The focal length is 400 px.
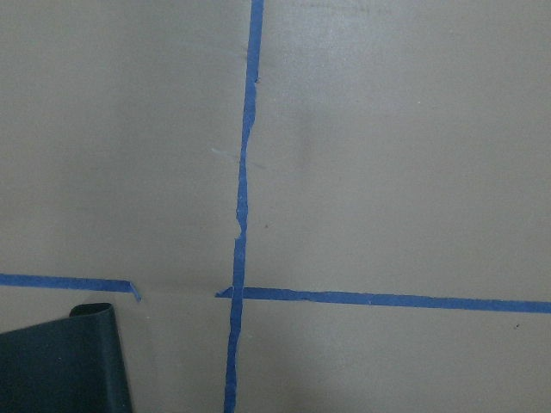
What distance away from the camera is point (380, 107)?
334mm

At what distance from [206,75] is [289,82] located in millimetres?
69

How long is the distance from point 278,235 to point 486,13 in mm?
257

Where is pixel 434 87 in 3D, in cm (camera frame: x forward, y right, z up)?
(33.5, 13.3, 9.9)

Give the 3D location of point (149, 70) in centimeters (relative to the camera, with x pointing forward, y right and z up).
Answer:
(32.8, -10.5, 11.1)

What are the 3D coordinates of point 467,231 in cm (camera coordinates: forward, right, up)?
(34.0, 16.4, -2.3)

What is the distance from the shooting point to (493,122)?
1.107 ft

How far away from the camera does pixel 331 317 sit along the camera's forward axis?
0.34 meters

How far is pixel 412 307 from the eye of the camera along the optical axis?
341 millimetres

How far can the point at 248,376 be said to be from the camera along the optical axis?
0.34 meters

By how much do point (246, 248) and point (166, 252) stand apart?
0.07m

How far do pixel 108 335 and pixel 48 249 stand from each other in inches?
3.47

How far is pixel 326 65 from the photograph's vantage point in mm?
332

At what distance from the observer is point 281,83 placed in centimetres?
33.1

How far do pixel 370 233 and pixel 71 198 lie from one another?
9.91 inches

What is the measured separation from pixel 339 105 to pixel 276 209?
0.334 feet

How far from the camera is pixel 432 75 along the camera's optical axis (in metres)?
0.33

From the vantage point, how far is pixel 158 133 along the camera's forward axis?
1.082ft
